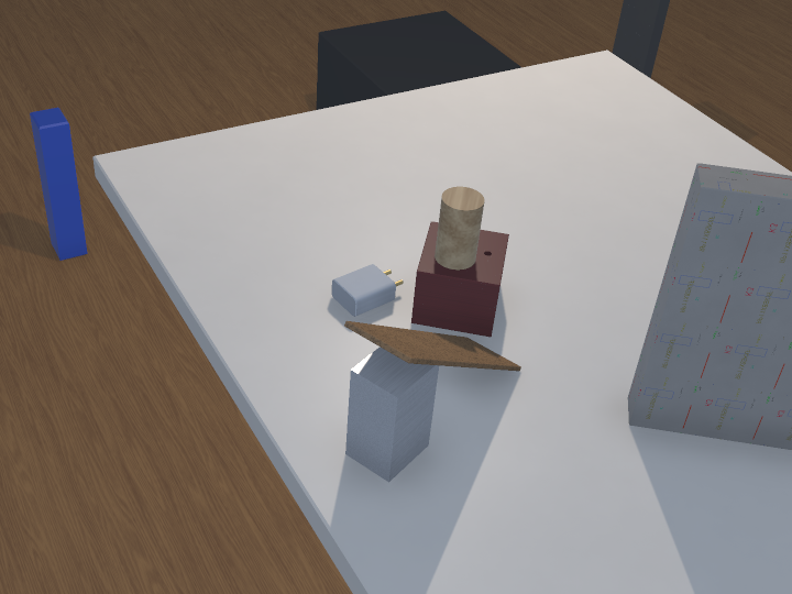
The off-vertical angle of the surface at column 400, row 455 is 0°.
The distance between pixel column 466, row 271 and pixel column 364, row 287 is 10 centimetres.
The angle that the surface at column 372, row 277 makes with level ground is 0°.
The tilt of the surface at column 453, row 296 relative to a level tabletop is 90°.
